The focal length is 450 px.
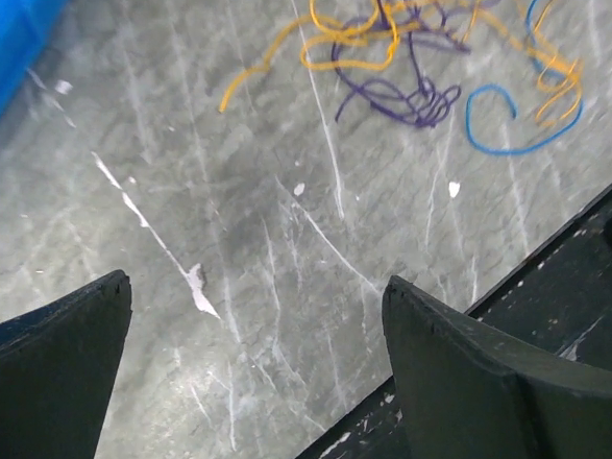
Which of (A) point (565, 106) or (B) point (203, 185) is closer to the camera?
(B) point (203, 185)

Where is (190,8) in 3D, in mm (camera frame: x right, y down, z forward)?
(-66, -126, 252)

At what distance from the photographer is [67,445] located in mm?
99

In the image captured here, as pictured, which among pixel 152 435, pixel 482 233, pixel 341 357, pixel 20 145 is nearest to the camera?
pixel 20 145

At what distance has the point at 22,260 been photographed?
23.0 centimetres

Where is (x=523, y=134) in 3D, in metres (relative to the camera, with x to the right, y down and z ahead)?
(0.150, -0.066, 0.320)

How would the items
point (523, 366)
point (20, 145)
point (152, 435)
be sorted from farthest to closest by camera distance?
point (152, 435), point (20, 145), point (523, 366)

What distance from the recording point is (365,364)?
0.291 m

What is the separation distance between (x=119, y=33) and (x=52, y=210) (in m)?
0.104

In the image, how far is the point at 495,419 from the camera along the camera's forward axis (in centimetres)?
7.5

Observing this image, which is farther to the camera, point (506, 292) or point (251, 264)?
point (506, 292)

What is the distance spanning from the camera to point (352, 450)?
288 mm

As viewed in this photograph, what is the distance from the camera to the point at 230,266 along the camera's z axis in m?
0.263

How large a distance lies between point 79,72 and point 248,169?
0.106 m

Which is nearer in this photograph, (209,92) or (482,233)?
(209,92)

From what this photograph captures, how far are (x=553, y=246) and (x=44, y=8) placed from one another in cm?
34.3

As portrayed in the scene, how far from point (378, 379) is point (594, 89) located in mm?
259

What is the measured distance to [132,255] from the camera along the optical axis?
0.809ft

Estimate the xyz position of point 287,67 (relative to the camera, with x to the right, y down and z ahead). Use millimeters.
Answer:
(-12, -97, 270)

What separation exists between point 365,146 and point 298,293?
0.101 m

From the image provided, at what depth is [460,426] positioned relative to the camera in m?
0.089

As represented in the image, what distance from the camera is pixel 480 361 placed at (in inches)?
3.22

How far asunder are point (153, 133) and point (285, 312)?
13.0 centimetres
